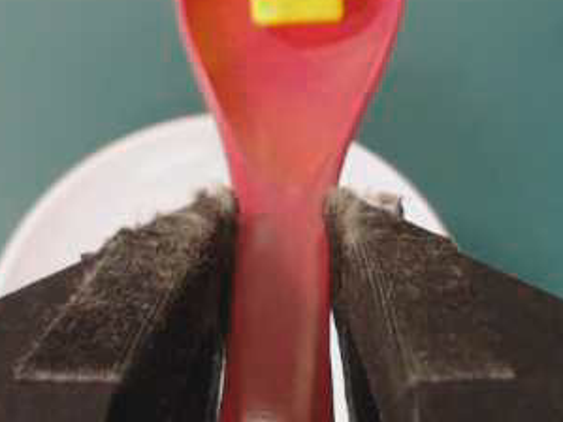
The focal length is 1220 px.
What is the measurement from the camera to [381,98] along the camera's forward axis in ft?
1.642

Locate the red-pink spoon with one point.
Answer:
(287, 78)

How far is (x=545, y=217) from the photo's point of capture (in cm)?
47.5

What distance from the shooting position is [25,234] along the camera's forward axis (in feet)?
1.323

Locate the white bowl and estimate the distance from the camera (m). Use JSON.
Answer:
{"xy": [93, 198], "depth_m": 0.414}

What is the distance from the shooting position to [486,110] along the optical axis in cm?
49.7

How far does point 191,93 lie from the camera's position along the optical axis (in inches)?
19.86

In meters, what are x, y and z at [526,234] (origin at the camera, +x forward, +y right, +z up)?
(0.472, 0.094, -0.009)

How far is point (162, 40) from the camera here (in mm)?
516

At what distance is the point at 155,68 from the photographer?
1.674 feet

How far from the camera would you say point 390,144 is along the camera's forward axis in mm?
491

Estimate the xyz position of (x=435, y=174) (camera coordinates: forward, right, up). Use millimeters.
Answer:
(485, 61, 15)
